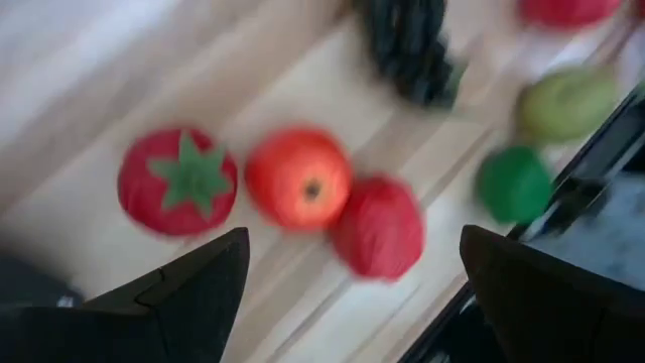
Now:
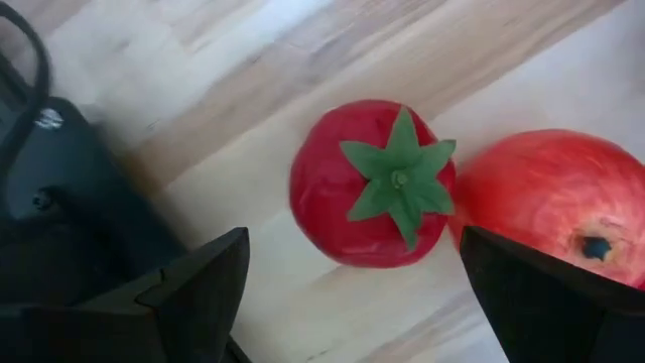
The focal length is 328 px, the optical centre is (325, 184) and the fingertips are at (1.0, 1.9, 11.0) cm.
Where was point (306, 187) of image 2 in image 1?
[131, 192]
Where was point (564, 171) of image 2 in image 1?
[294, 155]
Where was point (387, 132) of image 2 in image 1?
[177, 150]
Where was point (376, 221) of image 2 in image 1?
[182, 206]
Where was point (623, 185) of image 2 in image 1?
[322, 157]
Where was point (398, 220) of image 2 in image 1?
[197, 203]
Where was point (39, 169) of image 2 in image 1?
out of view
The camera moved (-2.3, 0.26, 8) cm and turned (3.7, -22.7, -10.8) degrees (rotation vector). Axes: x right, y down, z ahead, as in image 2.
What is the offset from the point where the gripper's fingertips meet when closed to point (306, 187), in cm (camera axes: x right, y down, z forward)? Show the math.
Same point in image 1: (131, 192)
Lens distortion: small, but the parallax is too slight for a reliable depth
Depth ≈ 12.3 cm
Right of the camera = (x - centre x) * depth / focal length = (306 - 325) * 12.3 / 328 = -0.7 cm
Down from the camera = (y - centre y) * depth / focal length = (187 - 184) * 12.3 / 328 = 0.1 cm
From the fingertips = (right, down, depth) - fingertips = (-0.7, 0.1, 12.3) - (1.0, 1.9, 11.0) = (-1.7, -1.8, 1.3) cm
Between the fingers? no
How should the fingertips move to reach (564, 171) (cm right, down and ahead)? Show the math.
Same point in image 1: (294, 155)
Lens distortion: small
Corrected for the turn = (294, 155) rotated by (-3.7, 22.7, 10.8) degrees = (431, 183)
Parallax in x = 431 - 564 = -133 px
Pixels from centre = 431 - 325 = 106 px
Depth = (focal length * move right - pixels from centre * move ahead) / parallax = (328 * (-2.3) - 106 * 8) / (-133) = (-754.4 - 848) / (-133) = -1602.4 / (-133) = 12.0 cm
Right of the camera ≈ 8.9 cm
Down from the camera ≈ -0.5 cm
From the fingertips = (right, down, depth) - fingertips = (8.9, -0.5, 12.0) - (1.0, 1.9, 11.0) = (7.9, -2.4, 1.0) cm
Between the fingers? no
